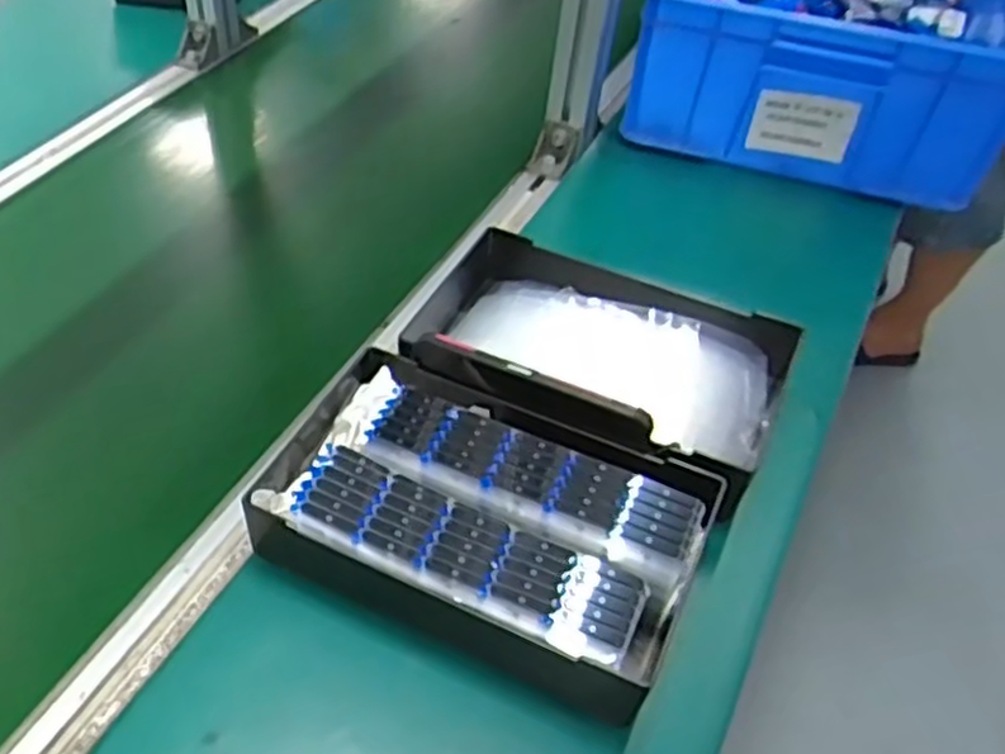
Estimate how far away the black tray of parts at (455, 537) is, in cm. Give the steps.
Opposite edges: (247, 490), (663, 651)
Actual size ~ 28.0 cm
Size in the image = sqrt((663 - 247)**2 + (651 - 490)**2) = 446 px
Focal length ~ 880 px
Depth = focal length * actual size / size in the image = 880 * 28.0 / 446 = 55.2 cm
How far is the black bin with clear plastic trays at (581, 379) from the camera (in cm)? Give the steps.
Opposite edges: (444, 278), (763, 443)
Actual size ~ 26.0 cm
Size in the image = sqrt((763 - 444)**2 + (443 - 278)**2) = 359 px
Depth = focal length * actual size / size in the image = 880 * 26.0 / 359 = 63.7 cm
